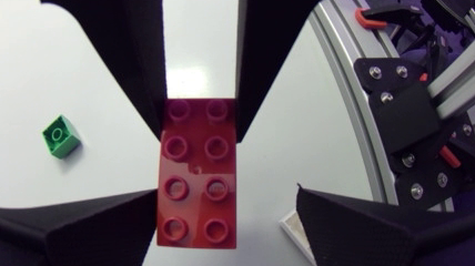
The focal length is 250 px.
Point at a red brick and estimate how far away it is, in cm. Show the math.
Position in the image: (199, 174)
Edge pixels: (159, 174), (235, 174)
Size in pixels = 235 − 159 = 76 px
Real size ≈ 3.0 cm
Depth = focal length × real size ÷ size in pixels = 250 × 3.0 ÷ 76 = 9.9 cm
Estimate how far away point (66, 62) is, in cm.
27.1
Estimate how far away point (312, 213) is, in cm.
10.2
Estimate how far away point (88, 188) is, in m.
0.213
